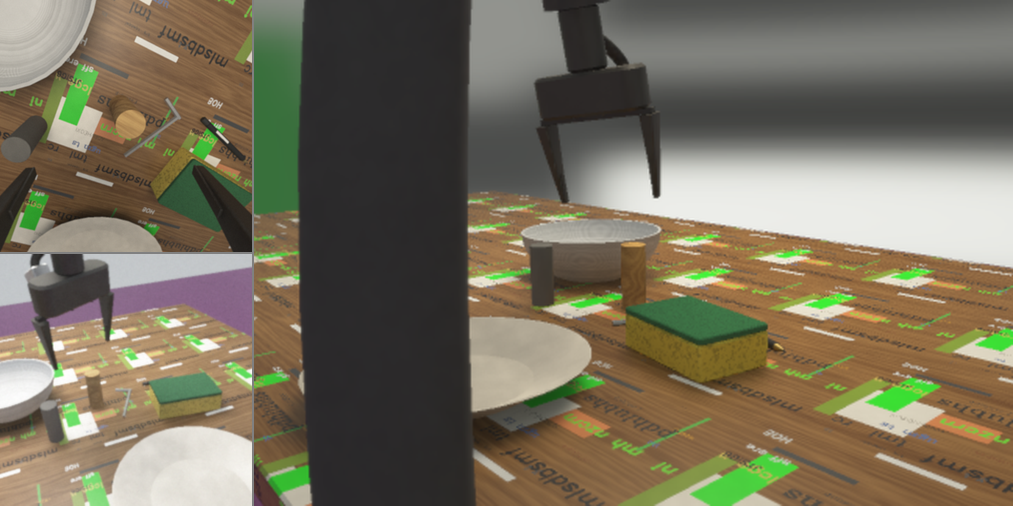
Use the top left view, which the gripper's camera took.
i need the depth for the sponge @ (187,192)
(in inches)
Approx. 9.6 inches.

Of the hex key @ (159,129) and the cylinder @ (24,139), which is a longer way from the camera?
The hex key.

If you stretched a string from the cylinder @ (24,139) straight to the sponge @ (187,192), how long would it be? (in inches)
Approx. 7.9 inches.

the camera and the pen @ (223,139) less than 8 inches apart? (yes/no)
No.

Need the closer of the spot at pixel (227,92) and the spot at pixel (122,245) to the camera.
The spot at pixel (227,92).

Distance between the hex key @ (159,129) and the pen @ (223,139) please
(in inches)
Approx. 3.4 inches.

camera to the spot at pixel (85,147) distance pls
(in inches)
Approx. 9.5 inches.

